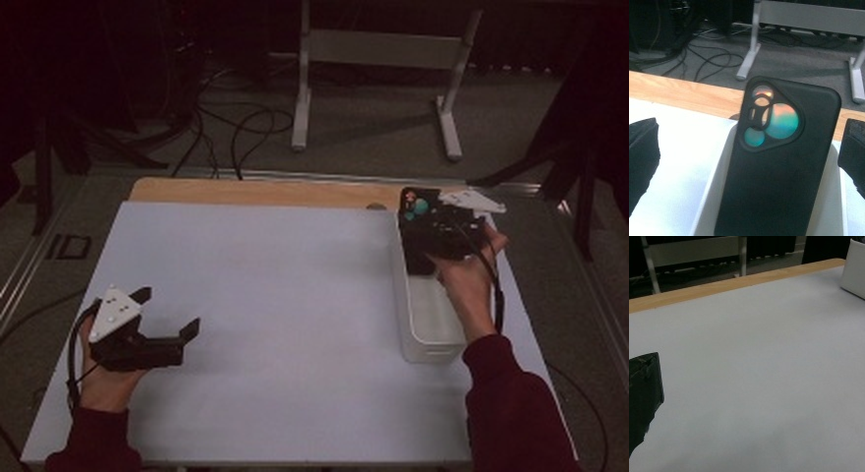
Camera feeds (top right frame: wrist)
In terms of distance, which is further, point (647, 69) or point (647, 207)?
point (647, 69)

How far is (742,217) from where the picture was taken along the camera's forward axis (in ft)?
0.628

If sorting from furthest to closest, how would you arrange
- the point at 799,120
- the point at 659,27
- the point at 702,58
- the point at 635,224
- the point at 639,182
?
the point at 702,58
the point at 659,27
the point at 635,224
the point at 799,120
the point at 639,182

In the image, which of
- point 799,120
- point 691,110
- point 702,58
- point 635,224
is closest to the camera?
point 799,120

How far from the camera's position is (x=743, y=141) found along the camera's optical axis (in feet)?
0.613

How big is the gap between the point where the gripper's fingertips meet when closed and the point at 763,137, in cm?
7.3

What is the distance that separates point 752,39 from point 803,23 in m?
0.368

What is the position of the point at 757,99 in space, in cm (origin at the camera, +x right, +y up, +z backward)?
(0.8, 1.5, -18.3)

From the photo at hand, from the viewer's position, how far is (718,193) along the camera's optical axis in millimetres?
179

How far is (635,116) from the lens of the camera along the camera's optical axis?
0.320 m

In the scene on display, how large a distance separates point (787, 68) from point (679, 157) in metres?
1.447

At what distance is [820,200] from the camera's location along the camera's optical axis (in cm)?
18.9

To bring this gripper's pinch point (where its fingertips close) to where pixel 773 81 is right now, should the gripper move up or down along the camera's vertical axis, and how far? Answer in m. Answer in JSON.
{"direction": "up", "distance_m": 0.037}

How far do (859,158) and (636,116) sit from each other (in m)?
0.320

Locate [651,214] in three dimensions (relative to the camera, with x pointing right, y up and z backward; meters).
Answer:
(-0.104, -0.105, -0.222)

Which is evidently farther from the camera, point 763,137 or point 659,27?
point 659,27

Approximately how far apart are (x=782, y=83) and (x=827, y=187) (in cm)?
9.3

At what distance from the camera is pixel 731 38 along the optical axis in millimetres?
1865

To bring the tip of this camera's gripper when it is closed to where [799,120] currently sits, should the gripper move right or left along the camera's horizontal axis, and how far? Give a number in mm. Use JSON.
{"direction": "right", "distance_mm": 44}

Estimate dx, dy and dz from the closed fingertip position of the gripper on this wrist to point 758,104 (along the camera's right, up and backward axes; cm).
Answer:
(1.1, 1.7, -7.0)

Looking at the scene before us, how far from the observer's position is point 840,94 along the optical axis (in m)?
1.439

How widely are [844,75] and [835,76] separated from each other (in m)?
0.074

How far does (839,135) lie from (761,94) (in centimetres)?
20.8

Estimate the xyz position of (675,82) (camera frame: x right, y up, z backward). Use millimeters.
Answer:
(-143, 70, -416)

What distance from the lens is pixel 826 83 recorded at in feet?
4.935

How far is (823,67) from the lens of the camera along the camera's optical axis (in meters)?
1.641

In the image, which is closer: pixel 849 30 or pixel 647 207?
pixel 647 207
